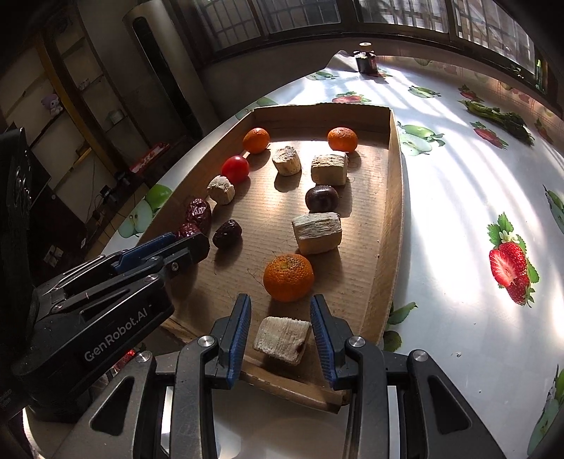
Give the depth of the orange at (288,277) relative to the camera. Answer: Roughly 12.7 centimetres from the viewpoint.
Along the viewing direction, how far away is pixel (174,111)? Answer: Roughly 143.8 centimetres.
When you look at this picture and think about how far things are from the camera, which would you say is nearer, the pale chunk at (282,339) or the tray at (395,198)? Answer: The pale chunk is the nearer one.
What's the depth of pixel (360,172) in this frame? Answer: Close to 19.8 centimetres.
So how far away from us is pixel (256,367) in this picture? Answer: It's roughly 11.8 centimetres from the lens.
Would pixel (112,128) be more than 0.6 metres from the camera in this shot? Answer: yes
